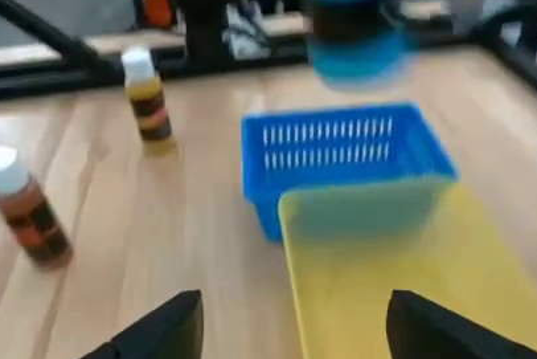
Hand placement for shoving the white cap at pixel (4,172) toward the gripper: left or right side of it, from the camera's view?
left
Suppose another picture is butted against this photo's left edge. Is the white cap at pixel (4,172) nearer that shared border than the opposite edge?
yes
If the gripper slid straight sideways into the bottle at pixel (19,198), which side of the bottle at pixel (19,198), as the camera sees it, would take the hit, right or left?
right
